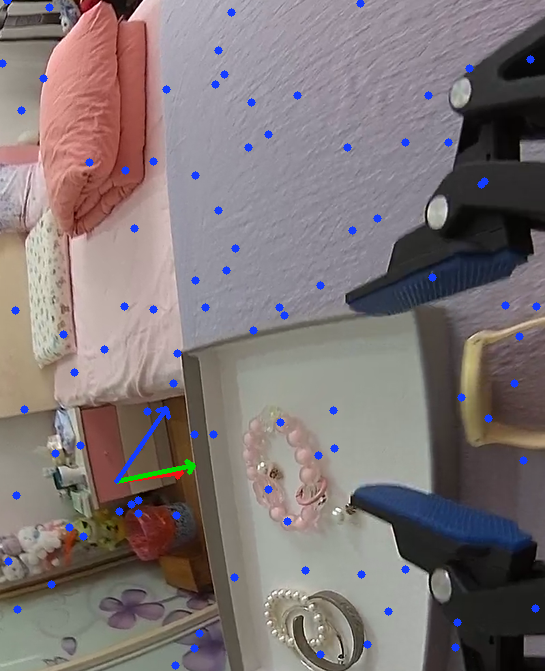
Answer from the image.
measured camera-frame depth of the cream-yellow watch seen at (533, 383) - 165 millimeters
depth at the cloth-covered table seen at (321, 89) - 247 millimeters
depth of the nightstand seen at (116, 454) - 1767 millimeters
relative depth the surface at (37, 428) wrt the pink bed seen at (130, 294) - 653 millimeters
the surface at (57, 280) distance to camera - 1572 millimeters
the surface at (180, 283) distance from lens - 390 millimeters
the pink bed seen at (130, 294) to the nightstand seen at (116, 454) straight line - 929 millimeters
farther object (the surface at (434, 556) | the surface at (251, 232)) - the surface at (251, 232)
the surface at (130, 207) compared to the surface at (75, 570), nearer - the surface at (130, 207)
